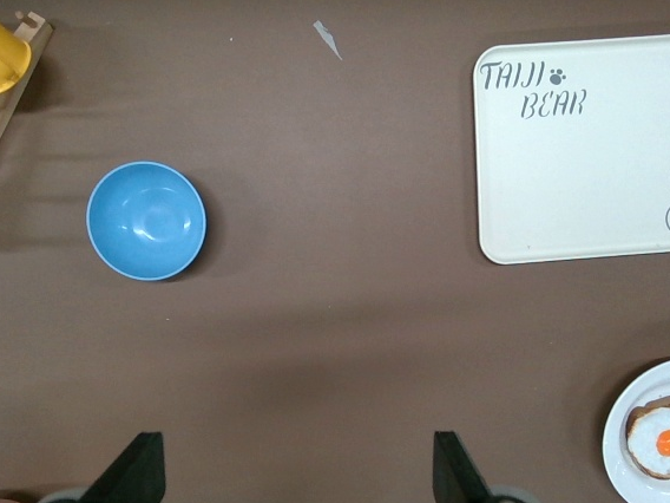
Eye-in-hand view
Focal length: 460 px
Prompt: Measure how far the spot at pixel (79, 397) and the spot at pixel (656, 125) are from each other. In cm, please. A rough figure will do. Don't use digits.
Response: Eighty-one centimetres.

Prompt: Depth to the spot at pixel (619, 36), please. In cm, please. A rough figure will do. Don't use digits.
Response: Fifty-seven centimetres.

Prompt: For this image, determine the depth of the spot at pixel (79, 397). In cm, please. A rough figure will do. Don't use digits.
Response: Fifty-eight centimetres.

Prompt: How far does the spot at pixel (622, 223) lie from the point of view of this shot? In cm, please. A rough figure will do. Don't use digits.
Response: Fifty-eight centimetres.

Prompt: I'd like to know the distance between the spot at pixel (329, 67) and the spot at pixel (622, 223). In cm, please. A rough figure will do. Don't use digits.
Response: Forty-two centimetres.

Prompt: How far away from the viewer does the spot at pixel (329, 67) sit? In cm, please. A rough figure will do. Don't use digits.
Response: Fifty-six centimetres.

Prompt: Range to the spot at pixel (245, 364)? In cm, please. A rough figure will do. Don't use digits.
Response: Fifty-eight centimetres.

